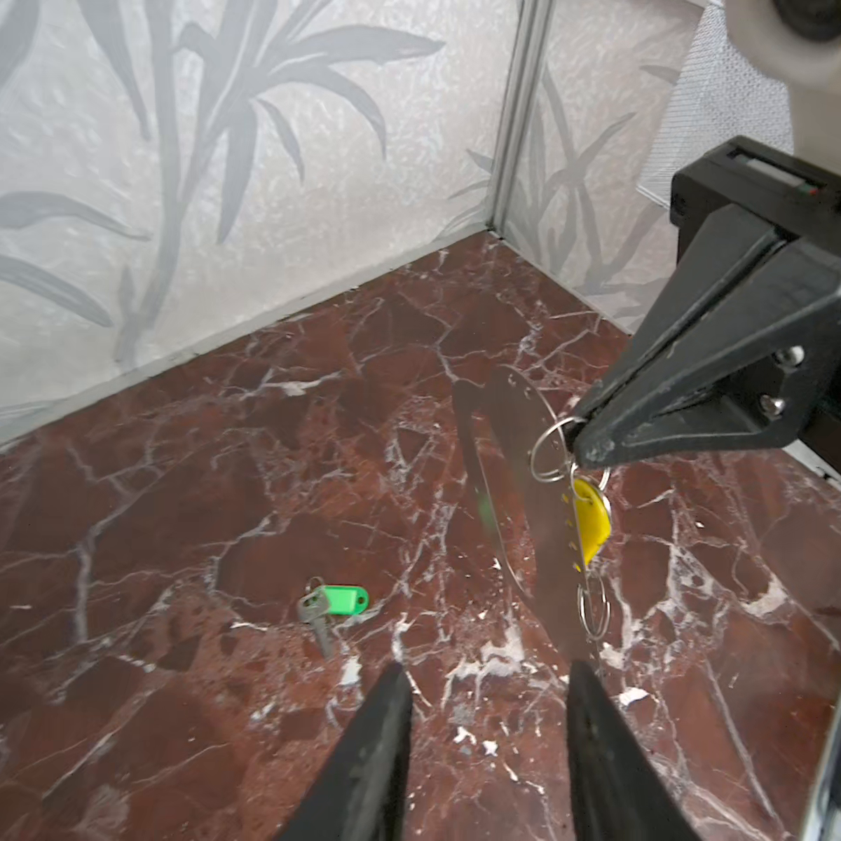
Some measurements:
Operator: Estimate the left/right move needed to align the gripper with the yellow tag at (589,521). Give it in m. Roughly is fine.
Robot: right 0.03 m
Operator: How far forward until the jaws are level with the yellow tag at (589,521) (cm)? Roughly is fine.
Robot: 6 cm
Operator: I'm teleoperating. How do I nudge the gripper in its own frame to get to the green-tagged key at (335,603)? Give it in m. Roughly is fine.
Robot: left 0.13 m, down 0.23 m, forward 0.24 m
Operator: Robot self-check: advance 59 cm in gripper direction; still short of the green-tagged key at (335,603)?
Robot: no
